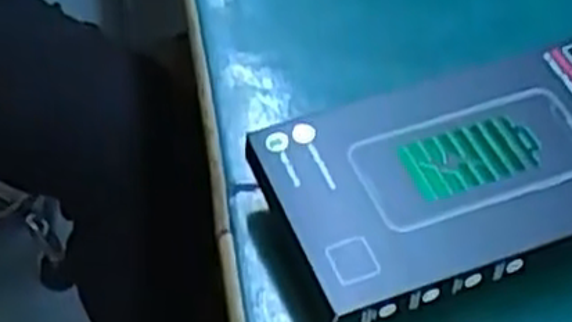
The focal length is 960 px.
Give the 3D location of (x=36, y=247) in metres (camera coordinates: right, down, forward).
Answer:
(-0.296, 0.103, 1.139)

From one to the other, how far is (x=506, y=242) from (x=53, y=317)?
96.7 centimetres

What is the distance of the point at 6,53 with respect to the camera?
31.15 inches

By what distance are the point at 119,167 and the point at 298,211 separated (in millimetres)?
464

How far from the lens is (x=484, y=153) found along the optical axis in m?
0.317

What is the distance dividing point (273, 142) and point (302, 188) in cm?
2.1

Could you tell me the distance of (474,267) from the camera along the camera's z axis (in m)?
0.292

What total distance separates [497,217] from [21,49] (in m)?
0.573

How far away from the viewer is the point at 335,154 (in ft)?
1.045

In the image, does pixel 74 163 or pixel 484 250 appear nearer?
pixel 484 250

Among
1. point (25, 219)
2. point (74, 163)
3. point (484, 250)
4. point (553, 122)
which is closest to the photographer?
point (484, 250)

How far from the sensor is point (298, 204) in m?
0.307

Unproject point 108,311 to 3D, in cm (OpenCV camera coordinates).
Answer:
(-15.1, 12.8, 81.6)

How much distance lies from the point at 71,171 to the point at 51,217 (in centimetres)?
36.6

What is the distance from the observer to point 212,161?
13.88 inches

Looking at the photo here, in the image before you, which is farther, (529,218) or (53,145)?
(53,145)

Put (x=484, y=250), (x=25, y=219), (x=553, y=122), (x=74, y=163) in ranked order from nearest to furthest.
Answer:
(x=484, y=250), (x=553, y=122), (x=74, y=163), (x=25, y=219)

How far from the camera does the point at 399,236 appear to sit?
29.5 cm

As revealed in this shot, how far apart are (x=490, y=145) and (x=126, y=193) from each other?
47.1 cm

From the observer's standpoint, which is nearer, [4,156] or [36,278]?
[4,156]

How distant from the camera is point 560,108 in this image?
1.080 feet

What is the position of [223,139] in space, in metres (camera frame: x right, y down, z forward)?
(-0.023, -0.008, 0.363)

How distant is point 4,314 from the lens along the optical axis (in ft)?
3.892
